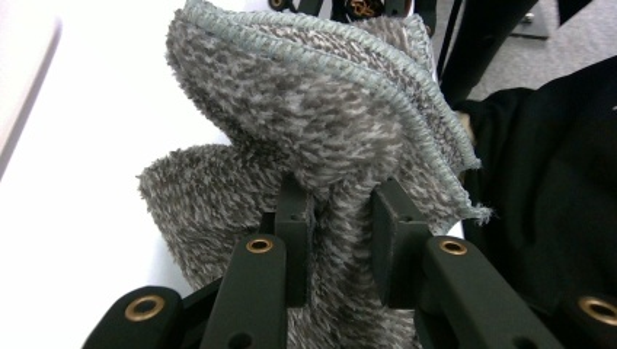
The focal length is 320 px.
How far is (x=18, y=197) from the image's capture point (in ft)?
0.657

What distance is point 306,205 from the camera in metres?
0.085

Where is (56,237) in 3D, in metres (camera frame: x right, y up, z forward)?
(-0.156, -0.039, 0.194)

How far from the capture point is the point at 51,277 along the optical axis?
18.6cm

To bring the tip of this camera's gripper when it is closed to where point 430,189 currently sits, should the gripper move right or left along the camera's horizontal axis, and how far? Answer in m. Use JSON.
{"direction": "right", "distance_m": 0.031}

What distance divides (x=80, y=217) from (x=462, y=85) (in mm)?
501

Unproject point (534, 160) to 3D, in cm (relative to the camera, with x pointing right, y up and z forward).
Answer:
(21.4, 1.3, 29.7)

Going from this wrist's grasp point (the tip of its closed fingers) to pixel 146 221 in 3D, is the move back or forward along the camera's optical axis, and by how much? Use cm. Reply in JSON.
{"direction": "forward", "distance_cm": 8.8}

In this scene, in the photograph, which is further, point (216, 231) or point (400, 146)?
point (216, 231)

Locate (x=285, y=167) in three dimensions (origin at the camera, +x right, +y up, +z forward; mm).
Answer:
(-7, 2, 104)

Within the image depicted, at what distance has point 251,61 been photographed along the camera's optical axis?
8.6 centimetres

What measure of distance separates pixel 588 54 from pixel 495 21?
3.736 ft

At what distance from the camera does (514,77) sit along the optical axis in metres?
1.084

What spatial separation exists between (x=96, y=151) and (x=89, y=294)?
0.093 meters

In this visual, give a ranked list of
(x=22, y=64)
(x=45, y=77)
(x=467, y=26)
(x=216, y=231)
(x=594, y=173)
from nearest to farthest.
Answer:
1. (x=216, y=231)
2. (x=22, y=64)
3. (x=45, y=77)
4. (x=594, y=173)
5. (x=467, y=26)

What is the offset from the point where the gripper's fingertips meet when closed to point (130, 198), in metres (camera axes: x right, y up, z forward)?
(-0.126, -0.008, 0.092)

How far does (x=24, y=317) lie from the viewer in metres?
0.178

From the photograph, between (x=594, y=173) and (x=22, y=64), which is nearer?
(x=22, y=64)

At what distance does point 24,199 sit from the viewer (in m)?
0.200

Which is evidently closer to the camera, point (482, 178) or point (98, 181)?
point (98, 181)

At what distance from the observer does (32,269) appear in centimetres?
18.7

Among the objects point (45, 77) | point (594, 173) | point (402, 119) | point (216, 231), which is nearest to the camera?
point (402, 119)

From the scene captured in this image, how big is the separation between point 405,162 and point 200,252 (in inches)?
3.39

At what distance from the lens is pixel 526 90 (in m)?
0.416

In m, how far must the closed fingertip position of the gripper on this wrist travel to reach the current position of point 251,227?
0.033

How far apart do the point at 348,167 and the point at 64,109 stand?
0.761 feet

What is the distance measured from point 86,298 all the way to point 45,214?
0.202 feet
